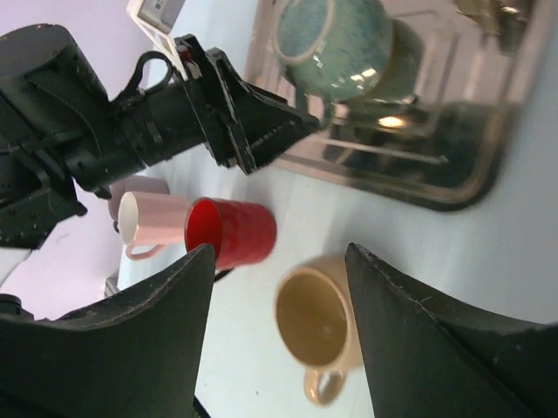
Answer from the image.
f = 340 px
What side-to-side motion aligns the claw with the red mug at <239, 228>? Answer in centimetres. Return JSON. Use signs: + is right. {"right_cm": -5.0}
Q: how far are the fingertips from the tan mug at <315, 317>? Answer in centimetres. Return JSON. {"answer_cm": 20.3}
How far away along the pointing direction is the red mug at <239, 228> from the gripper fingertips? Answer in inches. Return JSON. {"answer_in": 6.1}
